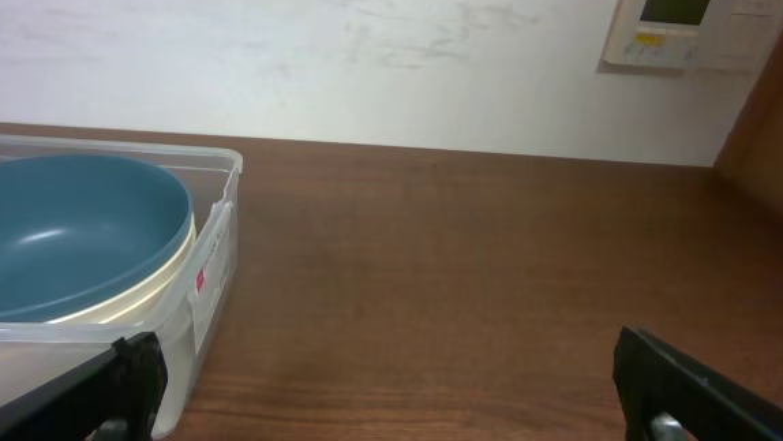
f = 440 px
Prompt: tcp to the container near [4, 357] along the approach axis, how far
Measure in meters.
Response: Around 0.072 meters to go.

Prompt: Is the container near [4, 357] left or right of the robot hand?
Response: Left!

